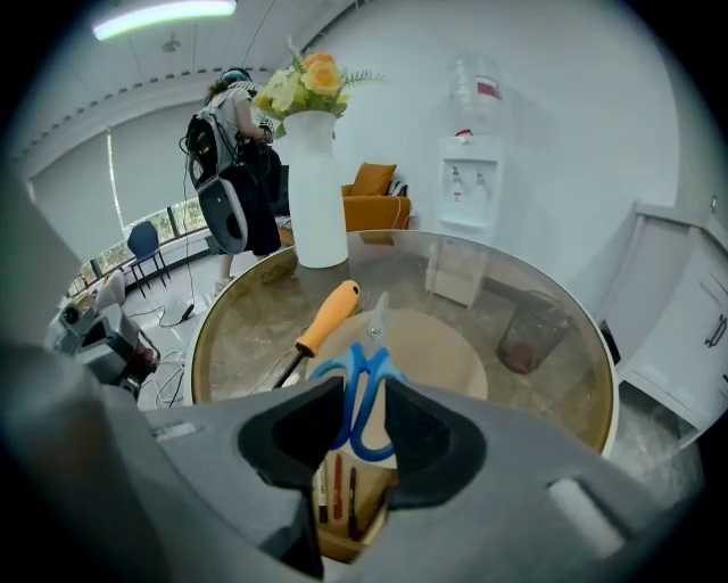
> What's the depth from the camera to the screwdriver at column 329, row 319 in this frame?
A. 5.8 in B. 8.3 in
A. 5.8 in
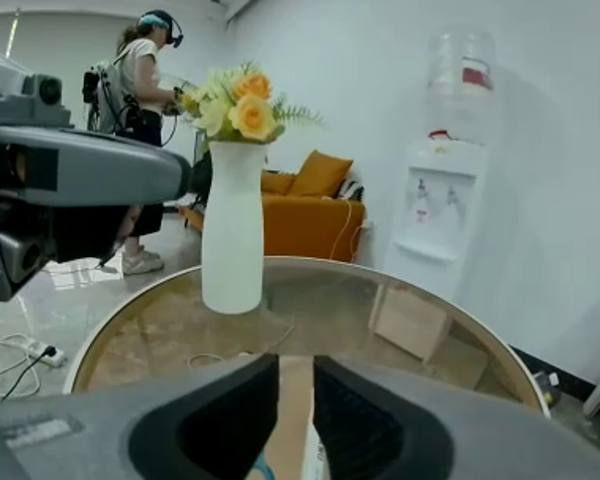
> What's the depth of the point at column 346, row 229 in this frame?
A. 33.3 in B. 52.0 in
B. 52.0 in
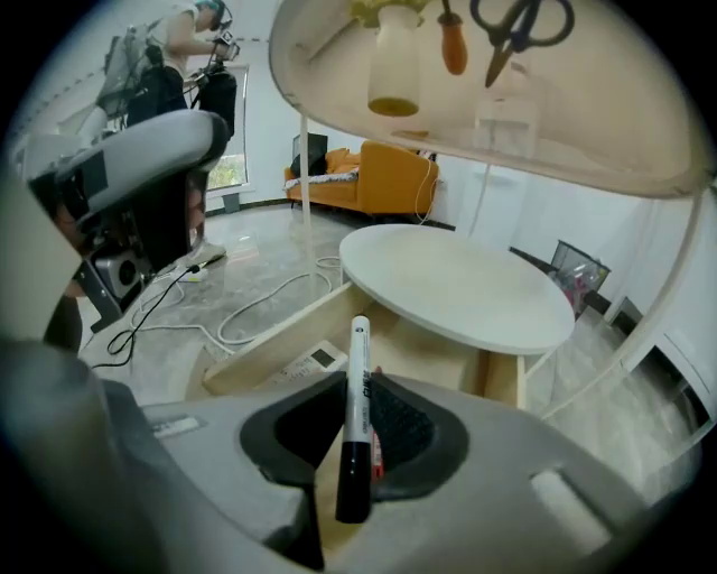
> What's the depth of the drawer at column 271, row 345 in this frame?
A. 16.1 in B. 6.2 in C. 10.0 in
B. 6.2 in
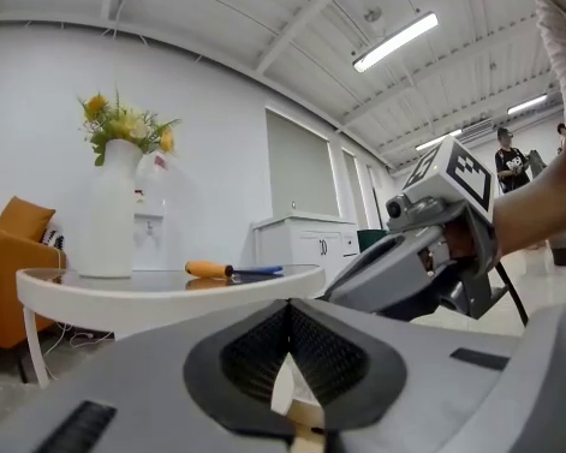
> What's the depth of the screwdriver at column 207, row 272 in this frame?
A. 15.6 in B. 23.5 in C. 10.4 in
C. 10.4 in
